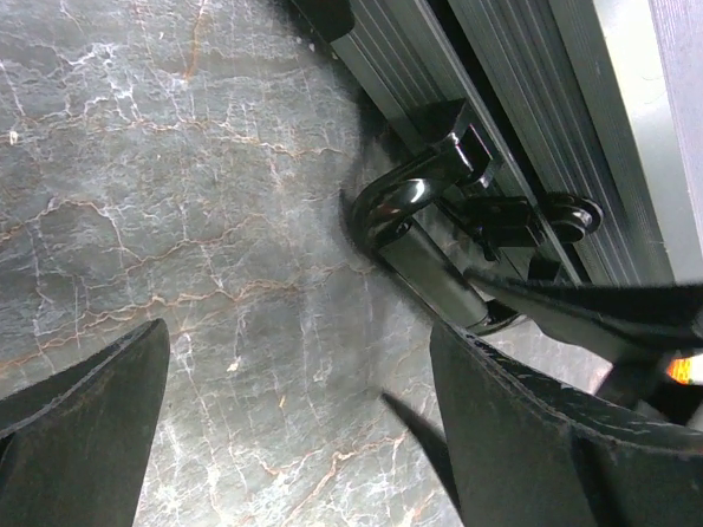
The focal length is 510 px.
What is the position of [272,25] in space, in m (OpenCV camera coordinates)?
(-0.030, -0.091, 0.193)

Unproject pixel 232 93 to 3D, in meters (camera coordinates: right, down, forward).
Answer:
(-0.043, -0.061, 0.182)

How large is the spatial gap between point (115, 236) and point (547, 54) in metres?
0.146

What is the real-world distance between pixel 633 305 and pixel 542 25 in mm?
100

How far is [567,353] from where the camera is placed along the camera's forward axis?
450mm

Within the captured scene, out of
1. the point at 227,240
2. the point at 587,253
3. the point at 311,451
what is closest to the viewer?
the point at 227,240

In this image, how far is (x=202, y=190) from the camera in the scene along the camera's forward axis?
0.577 feet

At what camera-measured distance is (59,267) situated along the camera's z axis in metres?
0.142

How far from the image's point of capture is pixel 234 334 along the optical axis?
0.627 ft

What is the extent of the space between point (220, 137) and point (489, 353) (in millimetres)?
120

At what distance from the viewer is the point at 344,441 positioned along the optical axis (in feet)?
0.800

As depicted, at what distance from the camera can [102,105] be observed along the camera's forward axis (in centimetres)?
14.8

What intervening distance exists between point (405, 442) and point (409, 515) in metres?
0.045

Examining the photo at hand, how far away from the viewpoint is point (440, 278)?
24.7 centimetres

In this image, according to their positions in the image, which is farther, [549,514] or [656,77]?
[656,77]

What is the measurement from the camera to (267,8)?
19.1 centimetres

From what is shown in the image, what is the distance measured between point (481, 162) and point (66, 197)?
148mm

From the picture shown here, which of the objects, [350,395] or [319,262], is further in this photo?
[350,395]

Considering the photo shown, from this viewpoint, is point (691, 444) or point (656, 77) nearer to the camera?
point (691, 444)

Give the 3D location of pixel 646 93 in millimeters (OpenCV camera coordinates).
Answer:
(93, -54, 170)

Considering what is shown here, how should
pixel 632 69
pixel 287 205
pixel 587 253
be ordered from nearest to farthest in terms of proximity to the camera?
pixel 632 69 → pixel 287 205 → pixel 587 253

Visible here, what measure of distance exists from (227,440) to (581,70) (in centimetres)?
17.6

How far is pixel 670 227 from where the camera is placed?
225 millimetres
